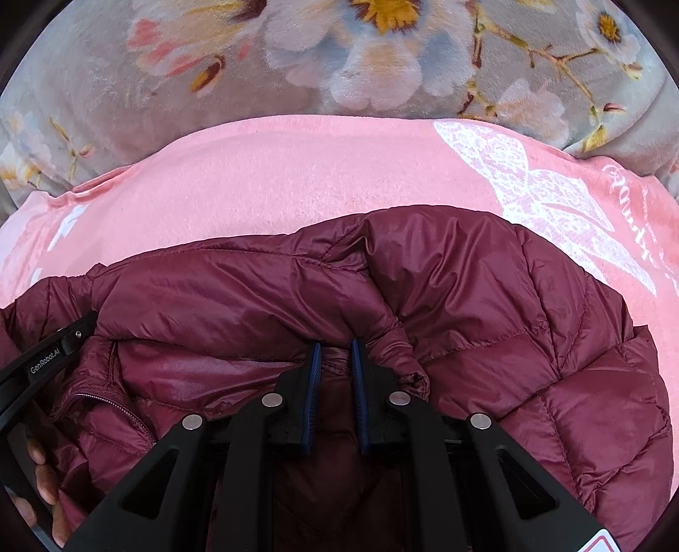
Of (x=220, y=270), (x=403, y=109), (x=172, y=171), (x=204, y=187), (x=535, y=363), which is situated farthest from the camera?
(x=403, y=109)

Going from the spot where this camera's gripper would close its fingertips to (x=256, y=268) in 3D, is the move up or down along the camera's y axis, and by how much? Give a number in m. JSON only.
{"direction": "up", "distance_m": 0.044}

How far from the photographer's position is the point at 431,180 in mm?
185

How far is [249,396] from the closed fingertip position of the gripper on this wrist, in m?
0.050

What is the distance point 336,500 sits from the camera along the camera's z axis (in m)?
0.070

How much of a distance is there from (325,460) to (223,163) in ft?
0.762

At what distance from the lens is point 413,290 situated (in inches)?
4.17

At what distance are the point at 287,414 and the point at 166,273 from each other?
9.2cm

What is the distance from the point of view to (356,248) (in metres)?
0.114

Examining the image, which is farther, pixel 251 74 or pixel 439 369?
pixel 251 74

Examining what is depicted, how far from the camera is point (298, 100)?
0.243 metres

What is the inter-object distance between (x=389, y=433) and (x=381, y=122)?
285 millimetres

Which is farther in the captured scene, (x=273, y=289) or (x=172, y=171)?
(x=172, y=171)

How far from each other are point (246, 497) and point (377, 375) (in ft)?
0.199

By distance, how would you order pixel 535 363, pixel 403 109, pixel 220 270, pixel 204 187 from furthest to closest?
1. pixel 403 109
2. pixel 204 187
3. pixel 220 270
4. pixel 535 363

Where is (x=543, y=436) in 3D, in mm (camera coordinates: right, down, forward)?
(78, 58, 66)

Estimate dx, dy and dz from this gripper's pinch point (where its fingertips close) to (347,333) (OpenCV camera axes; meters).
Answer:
(0.002, -0.017, -0.019)

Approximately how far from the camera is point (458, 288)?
0.101 metres

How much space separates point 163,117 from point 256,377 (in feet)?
1.066

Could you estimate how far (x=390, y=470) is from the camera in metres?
0.077

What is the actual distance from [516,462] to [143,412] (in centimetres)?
15.3

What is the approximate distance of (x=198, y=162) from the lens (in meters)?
0.208

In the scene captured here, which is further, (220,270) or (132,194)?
(132,194)

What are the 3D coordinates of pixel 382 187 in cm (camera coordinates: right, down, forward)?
(2.9, -6.9, 17.7)

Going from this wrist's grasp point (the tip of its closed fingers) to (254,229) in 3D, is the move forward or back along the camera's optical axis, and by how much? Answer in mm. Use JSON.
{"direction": "forward", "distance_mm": 23}

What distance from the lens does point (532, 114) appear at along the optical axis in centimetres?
21.7

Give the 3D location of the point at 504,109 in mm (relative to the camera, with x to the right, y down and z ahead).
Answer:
(204, -219, 227)
